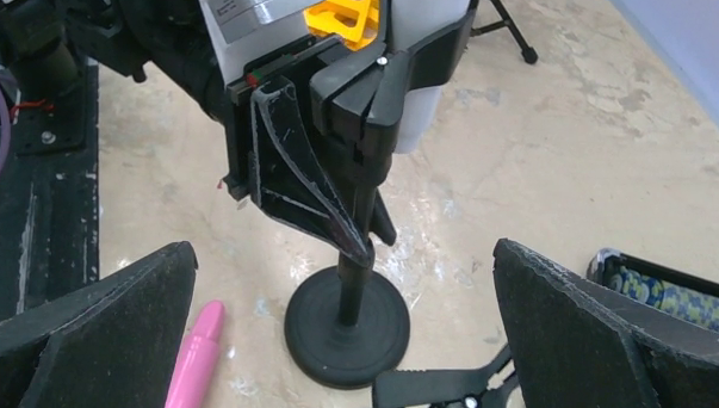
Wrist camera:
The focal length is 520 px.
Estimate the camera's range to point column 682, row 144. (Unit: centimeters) Approximately 60.1 centimeters.
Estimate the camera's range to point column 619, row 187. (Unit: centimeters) Its depth is about 56.2 centimeters.
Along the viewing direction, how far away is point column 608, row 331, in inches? It's roughly 3.6 inches from the lens.
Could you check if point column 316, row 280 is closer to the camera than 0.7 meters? yes
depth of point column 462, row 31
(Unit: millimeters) It's about 232 millimeters away.
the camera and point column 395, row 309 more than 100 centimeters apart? no
